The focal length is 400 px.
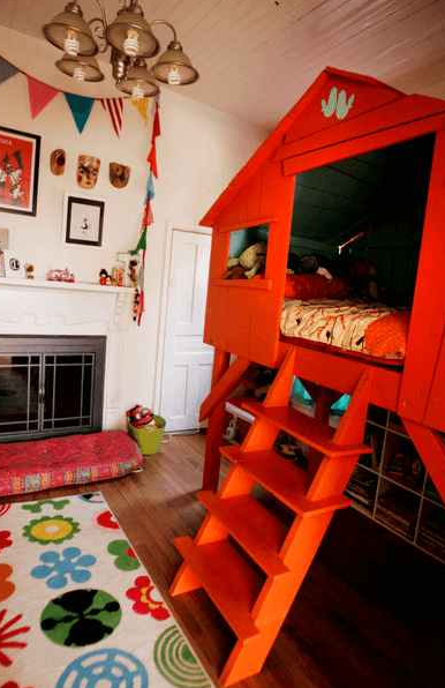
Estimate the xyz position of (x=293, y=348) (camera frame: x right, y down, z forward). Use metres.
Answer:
(0.37, 0.02, 2.08)

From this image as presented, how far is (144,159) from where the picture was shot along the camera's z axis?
3492 millimetres

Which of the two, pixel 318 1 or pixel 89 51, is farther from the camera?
pixel 318 1

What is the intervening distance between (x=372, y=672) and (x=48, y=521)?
1889 mm

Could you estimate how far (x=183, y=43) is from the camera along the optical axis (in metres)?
2.71

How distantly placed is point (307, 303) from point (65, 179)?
88.5 inches

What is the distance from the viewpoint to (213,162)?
3.84 m

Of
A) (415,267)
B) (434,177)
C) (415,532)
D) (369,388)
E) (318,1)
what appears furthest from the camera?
(415,267)

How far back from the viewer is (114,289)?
3.38m

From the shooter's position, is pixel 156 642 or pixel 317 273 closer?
pixel 156 642

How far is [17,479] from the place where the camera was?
2697mm

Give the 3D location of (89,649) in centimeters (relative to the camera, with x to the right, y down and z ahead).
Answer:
(-54, 123, 162)

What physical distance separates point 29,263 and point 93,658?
2.61 m

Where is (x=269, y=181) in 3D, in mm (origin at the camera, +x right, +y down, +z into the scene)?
(264, -913, 2236)

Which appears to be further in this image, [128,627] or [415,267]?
[415,267]

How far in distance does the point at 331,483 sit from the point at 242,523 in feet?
1.49

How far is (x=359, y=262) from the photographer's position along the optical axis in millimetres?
2933

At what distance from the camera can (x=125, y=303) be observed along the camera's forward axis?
358cm

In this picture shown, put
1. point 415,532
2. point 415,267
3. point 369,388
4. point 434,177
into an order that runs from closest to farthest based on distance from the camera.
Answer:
point 434,177 → point 369,388 → point 415,532 → point 415,267

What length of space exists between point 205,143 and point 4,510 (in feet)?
11.2

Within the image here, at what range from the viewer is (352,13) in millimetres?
2202

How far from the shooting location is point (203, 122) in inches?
146

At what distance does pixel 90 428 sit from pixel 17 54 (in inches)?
115
